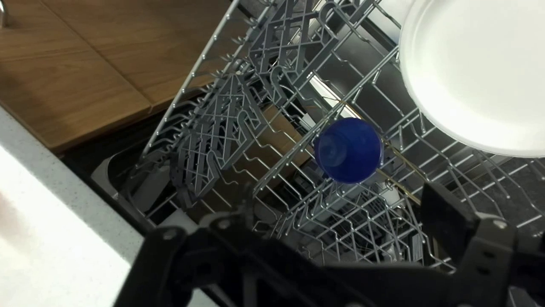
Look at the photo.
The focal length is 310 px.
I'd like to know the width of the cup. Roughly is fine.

About 78 mm

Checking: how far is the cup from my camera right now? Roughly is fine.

About 377 mm

